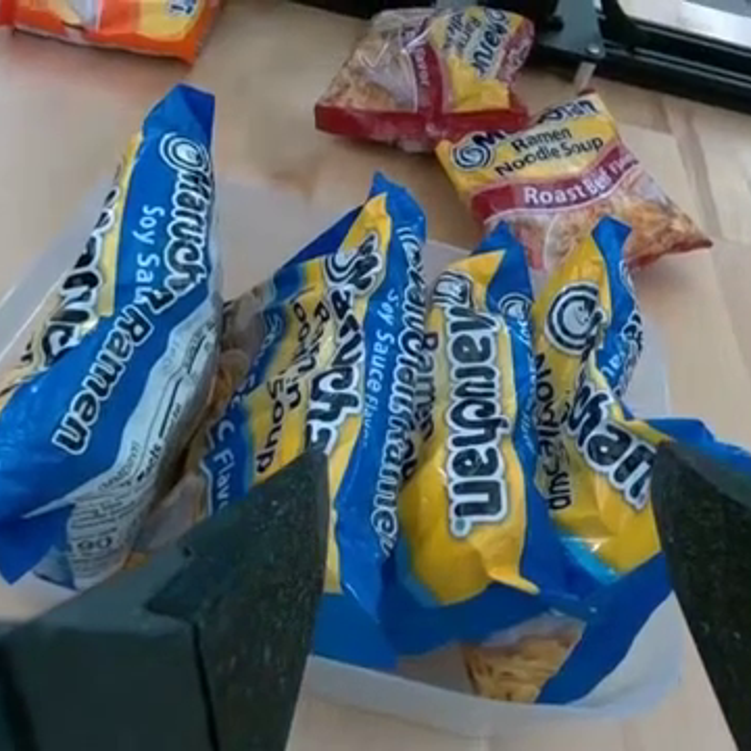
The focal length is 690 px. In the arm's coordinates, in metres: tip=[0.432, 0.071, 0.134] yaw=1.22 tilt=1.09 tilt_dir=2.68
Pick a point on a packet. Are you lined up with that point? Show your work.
Packet: at (74, 439)
Where the gripper would land if it went straight down: (361, 723)
Gap right in the image ≈ -0.074 m
Gap up in the image ≈ 0.021 m
Image right, in the arm's axes = (cos(yaw), sin(yaw)) = (cos(1.22), sin(1.22)) = (0.344, 0.939)
Image up, in the arm's axes = (-sin(yaw), cos(yaw)) = (-0.939, 0.344)
Move = gap right · image right + gap up · image up = -0.074 · (0.344, 0.939) + 0.021 · (-0.939, 0.344) = (-0.045, -0.062) m
Target = tip + move = (0.432, 0.071) + (-0.045, -0.062) = (0.387, 0.009) m
Distance to move = √((-0.045)² + (-0.062)²) = 0.077 m
Lined up (within 0.02 m)? 0.077 ≥ 0.02, so no
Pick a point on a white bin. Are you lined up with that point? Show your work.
White bin: at (274, 222)
Where the gripper would land if it went straight down: (361, 723)
Gap right in the image ≈ -0.057 m
Gap up in the image ≈ 0.224 m
Image right, in the arm's axes = (cos(yaw), sin(yaw)) = (cos(1.22), sin(1.22)) = (0.344, 0.939)
Image up, in the arm's axes = (-sin(yaw), cos(yaw)) = (-0.939, 0.344)
Move = gap right · image right + gap up · image up = -0.057 · (0.344, 0.939) + 0.224 · (-0.939, 0.344) = (-0.230, 0.024) m
Target = tip + move = (0.432, 0.071) + (-0.230, 0.024) = (0.202, 0.095) m
Distance to move = √((-0.230)² + 0.024²) = 0.231 m
Lined up (within 0.02 m)? 0.231 ≥ 0.02, so no
